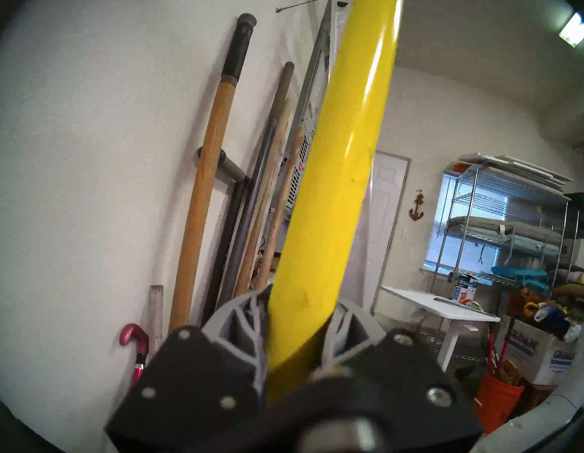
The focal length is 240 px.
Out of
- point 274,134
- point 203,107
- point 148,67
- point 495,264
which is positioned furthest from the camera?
point 495,264

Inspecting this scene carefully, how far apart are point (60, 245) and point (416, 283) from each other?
322.4 cm

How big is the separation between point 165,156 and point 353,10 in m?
0.398

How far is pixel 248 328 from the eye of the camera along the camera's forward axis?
0.086 metres

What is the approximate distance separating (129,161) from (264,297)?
0.353 meters

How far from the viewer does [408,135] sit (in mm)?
2871

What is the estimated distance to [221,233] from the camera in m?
0.676

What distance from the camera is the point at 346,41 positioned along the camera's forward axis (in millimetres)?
102

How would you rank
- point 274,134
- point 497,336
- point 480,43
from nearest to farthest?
point 274,134 → point 497,336 → point 480,43

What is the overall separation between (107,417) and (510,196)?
370.5 cm

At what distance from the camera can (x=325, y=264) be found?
97 millimetres

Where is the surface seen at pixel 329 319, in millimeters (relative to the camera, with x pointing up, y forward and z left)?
(-38, 97, -16)

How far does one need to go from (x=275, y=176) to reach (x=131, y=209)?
51.5 cm

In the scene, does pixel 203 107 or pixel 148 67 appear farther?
pixel 203 107

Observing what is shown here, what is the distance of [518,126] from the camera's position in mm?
2554

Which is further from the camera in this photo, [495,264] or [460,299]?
[495,264]

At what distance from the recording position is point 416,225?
2.838 m

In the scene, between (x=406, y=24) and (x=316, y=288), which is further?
(x=406, y=24)

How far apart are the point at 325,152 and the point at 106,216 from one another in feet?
1.190

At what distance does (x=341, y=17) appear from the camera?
2.095 feet

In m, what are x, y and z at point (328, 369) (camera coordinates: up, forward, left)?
(-0.041, 0.066, -0.010)

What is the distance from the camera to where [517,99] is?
2.464 metres

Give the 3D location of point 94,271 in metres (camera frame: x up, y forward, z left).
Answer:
(-0.067, 0.317, 0.294)
